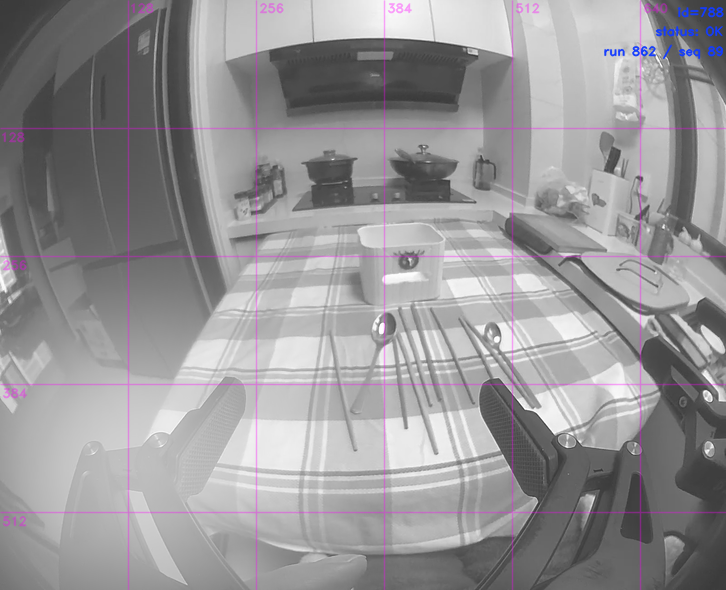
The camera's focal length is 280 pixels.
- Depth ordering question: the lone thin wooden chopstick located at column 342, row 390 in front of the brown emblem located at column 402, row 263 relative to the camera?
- yes
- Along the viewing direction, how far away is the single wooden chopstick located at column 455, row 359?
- It's about 16.0 inches away.
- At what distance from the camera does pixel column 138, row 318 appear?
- Roughly 42.6 inches.
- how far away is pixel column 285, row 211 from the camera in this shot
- The depth is 41.3 inches.
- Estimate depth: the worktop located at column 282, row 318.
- Estimated at 20.9 inches.
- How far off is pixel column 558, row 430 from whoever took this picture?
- Somewhere near 10.6 inches.
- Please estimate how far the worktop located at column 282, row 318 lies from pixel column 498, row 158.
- Close to 52.0 inches.
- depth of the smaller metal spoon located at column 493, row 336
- Approximately 17.0 inches.
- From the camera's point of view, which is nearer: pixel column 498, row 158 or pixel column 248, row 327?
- Pixel column 248, row 327.
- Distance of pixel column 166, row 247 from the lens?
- It's about 35.9 inches away.
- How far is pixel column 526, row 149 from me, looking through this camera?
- It's 36.4 inches away.
